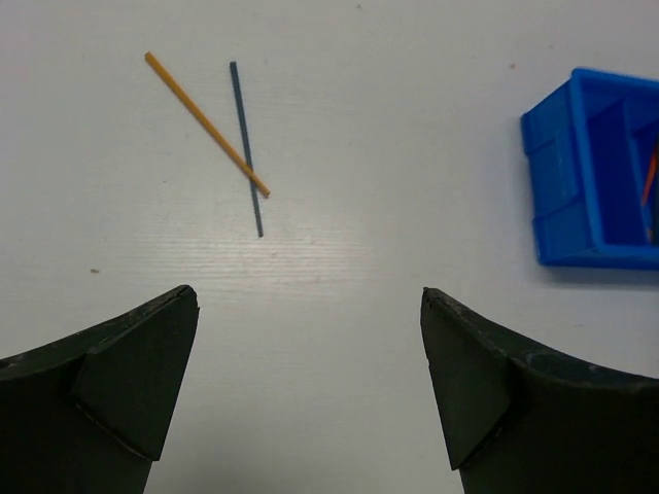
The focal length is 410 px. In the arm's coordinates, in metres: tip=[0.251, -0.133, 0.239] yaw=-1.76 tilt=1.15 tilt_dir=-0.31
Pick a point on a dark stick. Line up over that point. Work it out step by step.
Dark stick: pixel (232, 66)
Where the gripper would land: (255, 331)
Error right in the picture ≈ -0.036 m
Error up in the picture ≈ 0.270 m
Picture right, in the arm's axes = (cos(yaw), sin(yaw)) = (cos(-1.76), sin(-1.76)) = (-0.188, -0.982)
Picture up, in the arm's axes = (-sin(yaw), cos(yaw)) = (0.982, -0.188)
Move = error right · picture right + error up · picture up = -0.036 · (-0.188, -0.982) + 0.270 · (0.982, -0.188) = (0.272, -0.015) m
Target = tip + move = (0.251, -0.133) + (0.272, -0.015) = (0.523, -0.148) m
Distance to move = √(0.272² + (-0.015)²) = 0.272 m
Lined up before moving (within 0.02 m)? 0.272 ≥ 0.02, so no
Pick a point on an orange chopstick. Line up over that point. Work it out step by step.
Orange chopstick: pixel (163, 74)
Where the gripper would land: (255, 331)
Error right in the picture ≈ -0.103 m
Error up in the picture ≈ 0.249 m
Picture right, in the arm's axes = (cos(yaw), sin(yaw)) = (cos(-1.76), sin(-1.76)) = (-0.188, -0.982)
Picture up, in the arm's axes = (-sin(yaw), cos(yaw)) = (0.982, -0.188)
Move = error right · picture right + error up · picture up = -0.103 · (-0.188, -0.982) + 0.249 · (0.982, -0.188) = (0.264, 0.054) m
Target = tip + move = (0.251, -0.133) + (0.264, 0.054) = (0.515, -0.079) m
Distance to move = √(0.264² + 0.054²) = 0.269 m
Lined up before moving (within 0.02 m)? 0.269 ≥ 0.02, so no
